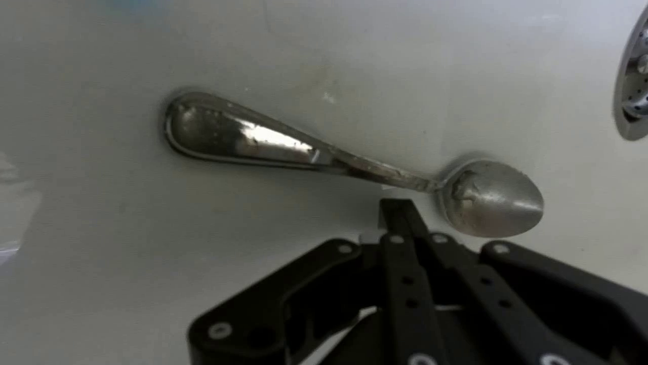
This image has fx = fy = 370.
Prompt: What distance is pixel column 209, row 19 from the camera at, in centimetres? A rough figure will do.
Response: ~12 centimetres

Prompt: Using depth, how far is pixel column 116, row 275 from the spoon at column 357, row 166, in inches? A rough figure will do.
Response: ~4 inches

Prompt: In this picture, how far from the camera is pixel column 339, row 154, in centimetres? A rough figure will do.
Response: ~15 centimetres

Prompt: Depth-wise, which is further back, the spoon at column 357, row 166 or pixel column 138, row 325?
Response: The spoon at column 357, row 166

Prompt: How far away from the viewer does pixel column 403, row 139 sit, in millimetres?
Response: ~174 millimetres

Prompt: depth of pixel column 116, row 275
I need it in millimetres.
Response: ~127 millimetres

